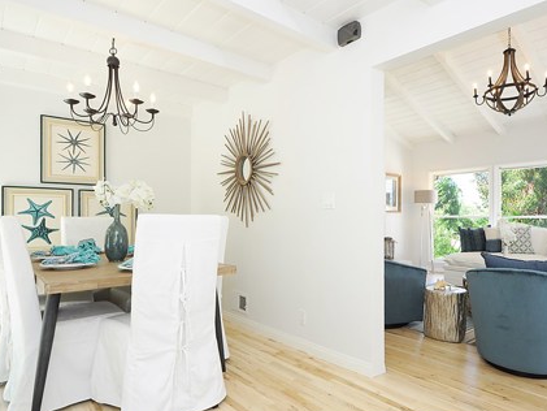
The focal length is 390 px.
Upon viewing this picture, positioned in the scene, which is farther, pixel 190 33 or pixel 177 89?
pixel 177 89

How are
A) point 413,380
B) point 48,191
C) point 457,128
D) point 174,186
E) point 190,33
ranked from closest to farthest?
point 413,380
point 190,33
point 48,191
point 174,186
point 457,128

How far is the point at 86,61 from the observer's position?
3.35 metres

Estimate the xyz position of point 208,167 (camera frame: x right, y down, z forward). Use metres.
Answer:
(-0.70, -0.43, 4.47)

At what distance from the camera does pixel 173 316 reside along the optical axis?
6.57ft

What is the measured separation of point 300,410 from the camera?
6.90 ft

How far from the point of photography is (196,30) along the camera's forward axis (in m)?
2.94

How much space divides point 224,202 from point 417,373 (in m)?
2.55

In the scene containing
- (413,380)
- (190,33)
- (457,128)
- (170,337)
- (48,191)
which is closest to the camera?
(170,337)

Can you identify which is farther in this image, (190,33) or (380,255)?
(190,33)

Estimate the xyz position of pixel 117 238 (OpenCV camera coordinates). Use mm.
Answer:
(-1006, 218, 2715)

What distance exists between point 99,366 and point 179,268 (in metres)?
0.81

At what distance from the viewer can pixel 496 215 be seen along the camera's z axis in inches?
234

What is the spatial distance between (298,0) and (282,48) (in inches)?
27.6

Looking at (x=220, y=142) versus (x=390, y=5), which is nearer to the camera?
(x=390, y=5)

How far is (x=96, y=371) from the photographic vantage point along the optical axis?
2.30m

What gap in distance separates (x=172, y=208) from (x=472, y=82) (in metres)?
4.09

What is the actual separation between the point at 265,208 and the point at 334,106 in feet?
3.78

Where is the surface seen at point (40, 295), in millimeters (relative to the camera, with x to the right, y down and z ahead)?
(-1548, 612, 2865)

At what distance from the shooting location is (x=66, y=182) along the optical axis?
403 centimetres

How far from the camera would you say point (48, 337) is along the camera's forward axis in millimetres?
2112

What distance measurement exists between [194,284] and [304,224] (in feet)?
4.11

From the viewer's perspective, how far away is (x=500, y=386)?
7.34ft
